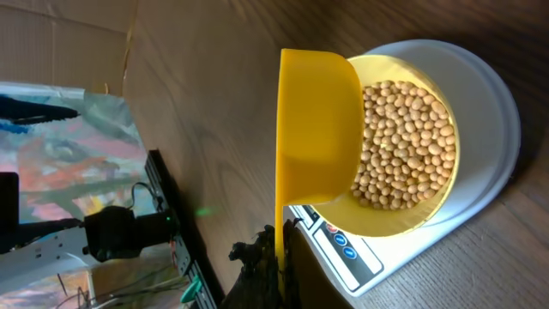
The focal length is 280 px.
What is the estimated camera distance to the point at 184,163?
0.567 meters

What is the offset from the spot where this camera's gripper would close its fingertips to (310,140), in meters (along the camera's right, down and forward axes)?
(0.014, -0.039, 0.003)

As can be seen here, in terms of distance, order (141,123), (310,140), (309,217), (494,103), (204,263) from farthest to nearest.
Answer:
1. (141,123)
2. (204,263)
3. (309,217)
4. (494,103)
5. (310,140)

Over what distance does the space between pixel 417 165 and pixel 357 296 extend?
5.90 inches

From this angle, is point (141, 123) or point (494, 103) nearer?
point (494, 103)

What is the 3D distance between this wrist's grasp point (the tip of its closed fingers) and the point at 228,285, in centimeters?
41.7

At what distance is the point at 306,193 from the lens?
0.100 m

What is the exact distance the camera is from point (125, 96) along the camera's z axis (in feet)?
2.835

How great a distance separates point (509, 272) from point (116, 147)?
1.168m

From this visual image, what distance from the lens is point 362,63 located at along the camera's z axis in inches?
7.20

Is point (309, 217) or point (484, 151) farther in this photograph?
point (309, 217)

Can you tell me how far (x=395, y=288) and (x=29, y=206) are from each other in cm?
129.2

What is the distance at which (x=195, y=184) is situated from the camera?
538mm

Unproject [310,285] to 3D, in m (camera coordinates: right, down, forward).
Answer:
(0.008, 0.029, 0.062)

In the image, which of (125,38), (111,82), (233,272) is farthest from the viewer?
(111,82)

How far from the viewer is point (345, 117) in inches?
4.02

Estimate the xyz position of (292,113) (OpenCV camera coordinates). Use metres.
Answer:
(0.007, -0.014, 0.097)

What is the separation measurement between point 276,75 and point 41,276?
471 mm

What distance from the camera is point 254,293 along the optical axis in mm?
62

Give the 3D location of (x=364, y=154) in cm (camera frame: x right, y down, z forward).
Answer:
(7.1, 0.1, 21.3)

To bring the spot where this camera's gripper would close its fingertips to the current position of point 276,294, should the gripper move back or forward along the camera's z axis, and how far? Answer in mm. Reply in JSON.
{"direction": "back", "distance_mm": 33}

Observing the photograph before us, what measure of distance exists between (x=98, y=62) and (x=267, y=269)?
96.1 centimetres

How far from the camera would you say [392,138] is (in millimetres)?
199

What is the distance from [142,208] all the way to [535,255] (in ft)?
2.315

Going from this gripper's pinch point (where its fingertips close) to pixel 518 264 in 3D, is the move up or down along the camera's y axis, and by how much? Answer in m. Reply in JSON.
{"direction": "down", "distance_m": 0.041}

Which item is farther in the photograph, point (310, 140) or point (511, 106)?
point (511, 106)

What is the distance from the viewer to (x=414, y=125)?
18.9cm
